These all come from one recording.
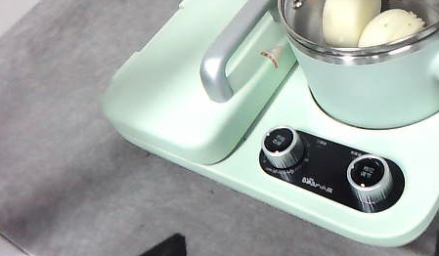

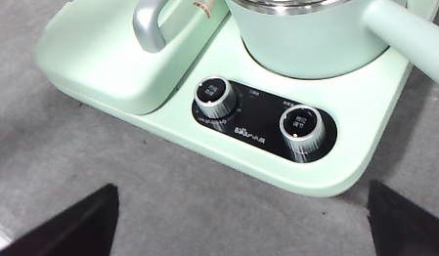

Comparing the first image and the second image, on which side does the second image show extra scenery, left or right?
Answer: right
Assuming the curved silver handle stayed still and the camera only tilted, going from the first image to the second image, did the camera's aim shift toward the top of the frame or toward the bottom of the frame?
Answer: toward the bottom of the frame
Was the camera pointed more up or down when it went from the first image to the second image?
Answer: down
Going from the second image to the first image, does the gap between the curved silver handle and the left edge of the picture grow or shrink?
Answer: grow
